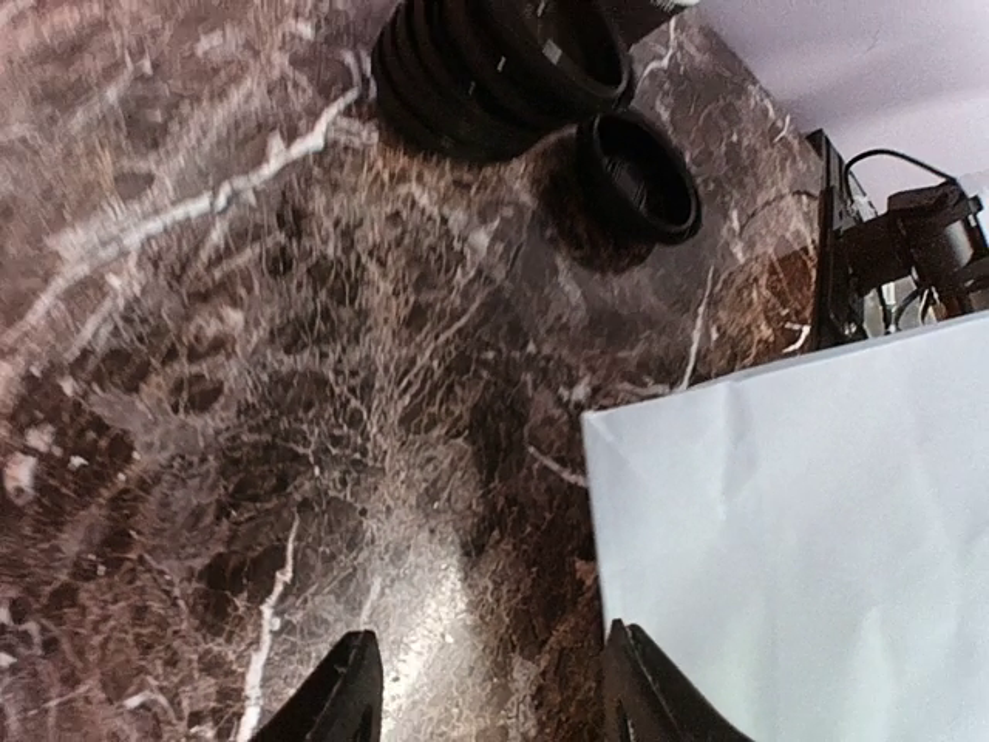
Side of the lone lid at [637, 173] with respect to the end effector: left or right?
right
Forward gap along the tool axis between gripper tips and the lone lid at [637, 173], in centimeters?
24.6
